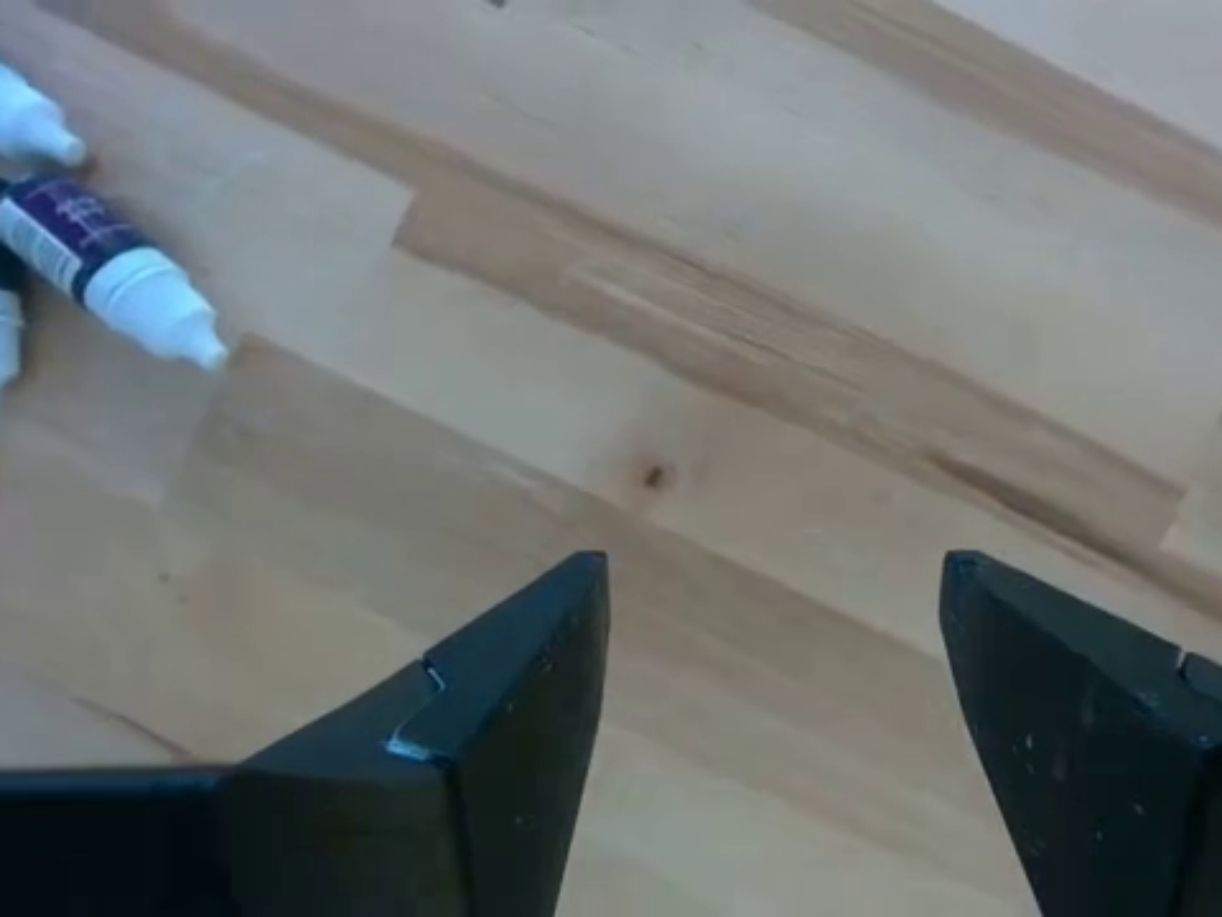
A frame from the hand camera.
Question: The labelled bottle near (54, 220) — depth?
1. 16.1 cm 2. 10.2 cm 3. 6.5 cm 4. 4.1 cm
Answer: 1. 16.1 cm

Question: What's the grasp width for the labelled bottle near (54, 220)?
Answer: 1.7 cm

